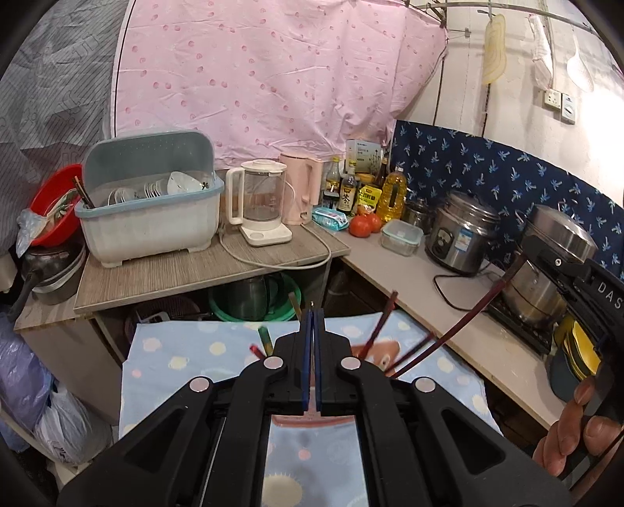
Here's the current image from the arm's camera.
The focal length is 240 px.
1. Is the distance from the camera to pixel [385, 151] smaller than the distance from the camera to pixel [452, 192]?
no
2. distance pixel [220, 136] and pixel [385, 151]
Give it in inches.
36.2 inches
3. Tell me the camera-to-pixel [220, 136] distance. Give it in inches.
27.7 inches
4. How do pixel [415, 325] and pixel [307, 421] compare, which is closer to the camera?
pixel [307, 421]
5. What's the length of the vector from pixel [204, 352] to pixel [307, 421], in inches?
9.5 inches
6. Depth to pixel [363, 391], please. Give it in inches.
2.5 inches
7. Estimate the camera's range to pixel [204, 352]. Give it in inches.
16.3 inches
